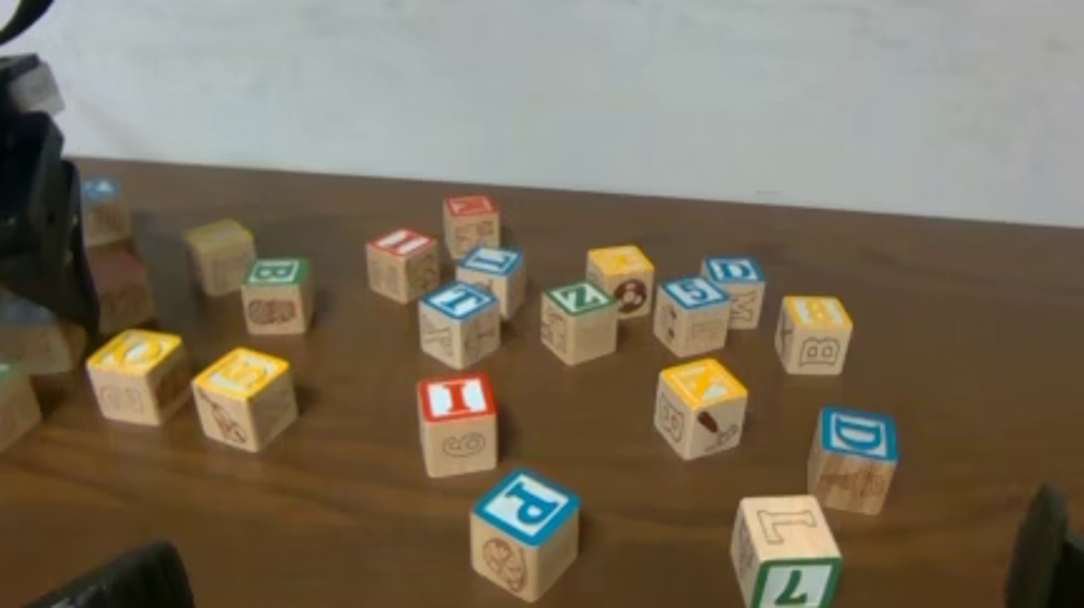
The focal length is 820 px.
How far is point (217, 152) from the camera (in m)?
0.617
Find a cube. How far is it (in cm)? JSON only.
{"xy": [529, 513], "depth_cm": 29.1}
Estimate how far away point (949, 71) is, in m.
0.564
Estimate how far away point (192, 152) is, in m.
0.618
